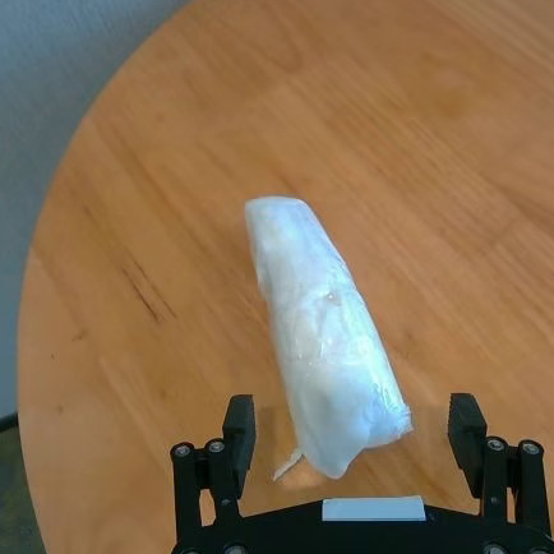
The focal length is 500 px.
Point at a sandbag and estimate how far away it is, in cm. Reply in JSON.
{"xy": [322, 324], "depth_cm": 20.8}
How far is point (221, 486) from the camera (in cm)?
12.9
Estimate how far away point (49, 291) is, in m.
0.27
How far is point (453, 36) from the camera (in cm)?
33.7
